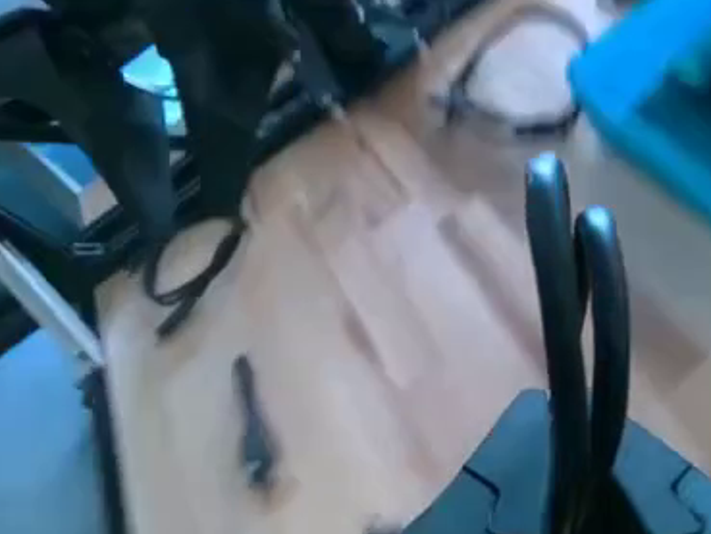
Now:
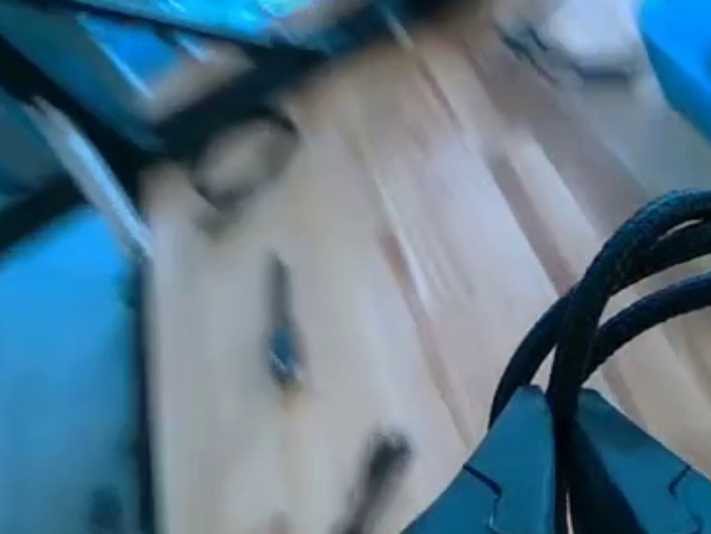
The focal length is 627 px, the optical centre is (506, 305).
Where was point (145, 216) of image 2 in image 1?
[96, 327]
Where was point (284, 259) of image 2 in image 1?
[246, 354]
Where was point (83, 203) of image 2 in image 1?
[32, 323]
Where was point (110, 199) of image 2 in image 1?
[57, 315]
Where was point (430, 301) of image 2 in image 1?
[400, 378]
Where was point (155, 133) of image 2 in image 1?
[97, 240]
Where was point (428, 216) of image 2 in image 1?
[387, 291]
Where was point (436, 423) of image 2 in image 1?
[423, 503]
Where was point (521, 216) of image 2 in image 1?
[479, 280]
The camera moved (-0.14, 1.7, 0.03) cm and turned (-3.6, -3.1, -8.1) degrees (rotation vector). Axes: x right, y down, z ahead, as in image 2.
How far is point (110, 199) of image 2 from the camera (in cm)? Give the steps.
In image 1: (57, 315)
Lens distortion: small
Without the rotation = (57, 315) rotated by (3.6, 3.1, 8.1) degrees = (110, 217)
Disparity in y = 217 - 199 = 18 px
Pixels from centre = 217 - 305 = -88 px
Depth = (focal length * move down - pixels from centre * move ahead) / disparity = (627 * 1.7 - (-88) * 0.03) / 18 = (1065.9 - (-2.64)) / 18 = 1068.54 / 18 = 59.4 cm
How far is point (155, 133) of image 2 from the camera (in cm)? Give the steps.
In image 1: (97, 240)
Lens distortion: small
Without the rotation = (97, 240) rotated by (3.6, 3.1, 8.1) degrees = (155, 149)
Disparity in y = 149 - 133 = 16 px
Pixels from centre = 149 - 305 = -156 px
Depth = (focal length * move down - pixels from centre * move ahead) / disparity = (627 * 1.7 - (-156) * 0.03) / 16 = (1065.9 - (-4.68)) / 16 = 1070.58 / 16 = 66.9 cm
